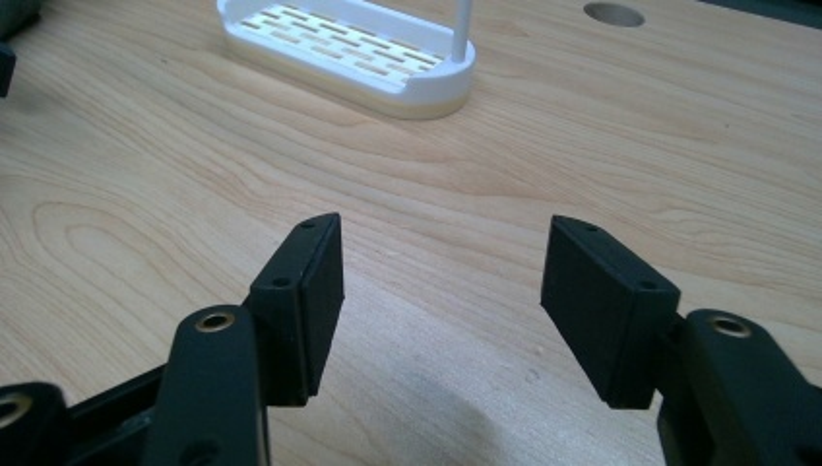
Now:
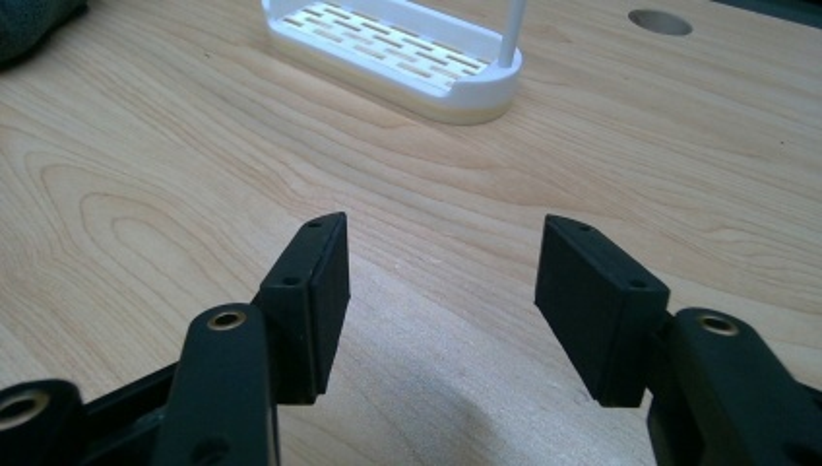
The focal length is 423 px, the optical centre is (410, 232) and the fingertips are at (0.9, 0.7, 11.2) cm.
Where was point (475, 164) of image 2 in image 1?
[433, 157]
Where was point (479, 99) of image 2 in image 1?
[436, 95]
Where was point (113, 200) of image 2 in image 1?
[67, 208]
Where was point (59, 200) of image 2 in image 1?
[10, 211]
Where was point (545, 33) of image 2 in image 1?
[503, 28]
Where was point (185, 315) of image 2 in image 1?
[142, 319]
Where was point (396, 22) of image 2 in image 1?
[354, 22]
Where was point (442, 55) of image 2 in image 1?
[399, 52]
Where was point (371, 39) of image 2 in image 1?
[328, 40]
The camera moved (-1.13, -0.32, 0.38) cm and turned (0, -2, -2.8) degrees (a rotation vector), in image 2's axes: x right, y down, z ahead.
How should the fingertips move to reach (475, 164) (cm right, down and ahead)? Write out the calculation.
Match in image 1: (433, 157)
Lens distortion: small
Corrected for the turn = (433, 157) rotated by (0, 2, 2.8) degrees = (451, 158)
Shift in x = 451 - 475 = -24 px
Pixels from centre = 451 - 410 = 41 px
Depth = (focal length * move right - pixels from centre * move ahead) / shift = (423 * (-1.13) - 41 * 0.38) / (-24) = (-477.99 - 15.58) / (-24) = -493.57 / (-24) = 20.6 cm
Right of the camera = (x - centre x) * depth / focal length = (475 - 410) * 20.6 / 423 = 3.2 cm
Down from the camera = (y - centre y) * depth / focal length = (164 - 232) * 20.6 / 423 = -3.3 cm
Offset = (right, down, depth) - fingertips = (3.2, -3.3, 20.6) - (0.9, 0.7, 11.2) = (2.3, -4.0, 9.4) cm
Between the fingers? no
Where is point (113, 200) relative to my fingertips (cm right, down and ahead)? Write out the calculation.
Match in image 1: (67, 208)
Lens distortion: small
Corrected for the turn = (67, 208) rotated by (0, 2, 2.8) degrees = (92, 193)
Shift in x = 92 - 113 = -21 px
Pixels from centre = 92 - 410 = -318 px
Depth = (focal length * move right - pixels from centre * move ahead) / shift = (423 * (-1.13) - (-318) * 0.38) / (-21) = (-477.99 - (-120.84)) / (-21) = -357.15 / (-21) = 17.0 cm
Right of the camera ~ -12.1 cm
Down from the camera ~ -1.3 cm
Offset = (right, down, depth) - fingertips = (-12.1, -1.3, 17.0) - (0.9, 0.7, 11.2) = (-13.0, -2.0, 5.8) cm
Between the fingers? no
